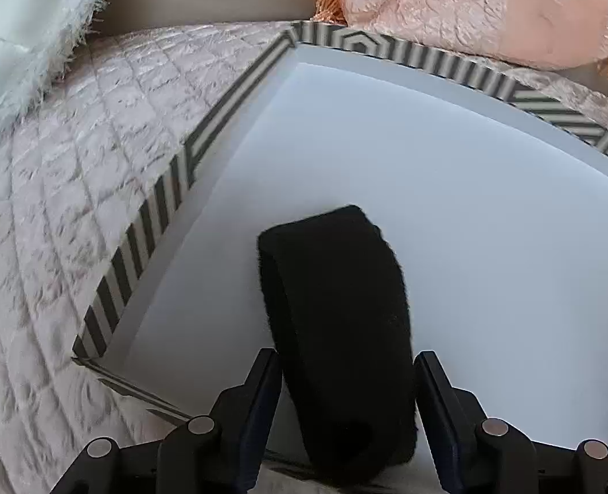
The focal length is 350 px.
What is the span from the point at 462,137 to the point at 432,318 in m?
0.118

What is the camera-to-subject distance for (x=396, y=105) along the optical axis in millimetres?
205

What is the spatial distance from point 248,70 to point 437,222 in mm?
130

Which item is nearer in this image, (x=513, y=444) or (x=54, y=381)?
(x=513, y=444)

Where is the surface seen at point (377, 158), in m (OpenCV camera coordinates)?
(0.038, -0.048, 0.183)

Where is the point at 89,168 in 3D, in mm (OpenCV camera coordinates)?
(-140, -53, 196)

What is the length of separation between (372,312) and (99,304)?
10.0cm

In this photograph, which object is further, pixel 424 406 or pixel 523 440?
pixel 424 406

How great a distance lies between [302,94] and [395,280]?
0.475ft

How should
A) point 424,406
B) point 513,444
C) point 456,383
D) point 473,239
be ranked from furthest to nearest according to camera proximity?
point 473,239 > point 456,383 > point 424,406 > point 513,444

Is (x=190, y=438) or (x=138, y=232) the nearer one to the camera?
(x=190, y=438)

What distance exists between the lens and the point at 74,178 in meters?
0.193

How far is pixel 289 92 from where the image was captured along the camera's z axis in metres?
0.210

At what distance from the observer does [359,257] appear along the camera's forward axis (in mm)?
124

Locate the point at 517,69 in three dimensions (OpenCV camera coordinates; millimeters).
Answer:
(191, -173, 256)

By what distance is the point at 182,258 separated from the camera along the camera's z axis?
0.516 feet

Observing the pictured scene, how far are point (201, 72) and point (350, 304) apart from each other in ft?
0.728

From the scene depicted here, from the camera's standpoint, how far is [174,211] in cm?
15.2

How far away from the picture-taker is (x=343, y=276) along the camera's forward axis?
0.388ft

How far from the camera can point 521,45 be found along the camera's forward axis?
235mm

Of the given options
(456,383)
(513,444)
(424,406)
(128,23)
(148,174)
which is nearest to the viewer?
(513,444)

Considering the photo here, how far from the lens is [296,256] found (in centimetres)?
12.3
